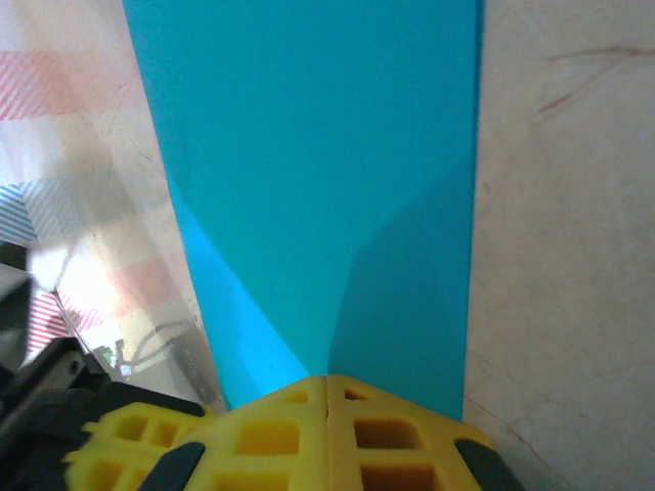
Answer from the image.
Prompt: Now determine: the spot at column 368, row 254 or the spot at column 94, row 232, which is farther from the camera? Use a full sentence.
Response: Depth comparison of the spot at column 368, row 254 and the spot at column 94, row 232: the farther is the spot at column 94, row 232.

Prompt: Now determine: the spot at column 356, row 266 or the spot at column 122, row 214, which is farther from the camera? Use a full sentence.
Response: Depth comparison of the spot at column 356, row 266 and the spot at column 122, row 214: the farther is the spot at column 122, row 214.

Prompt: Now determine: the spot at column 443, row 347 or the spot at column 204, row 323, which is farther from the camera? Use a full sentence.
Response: Depth comparison of the spot at column 443, row 347 and the spot at column 204, row 323: the farther is the spot at column 204, row 323.

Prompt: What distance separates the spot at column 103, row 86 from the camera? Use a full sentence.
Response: The camera sees the spot at column 103, row 86 at a depth of 14.8 cm.

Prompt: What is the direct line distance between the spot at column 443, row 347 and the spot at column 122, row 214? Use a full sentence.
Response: A string stretched from the spot at column 443, row 347 to the spot at column 122, row 214 would measure 16.6 cm.

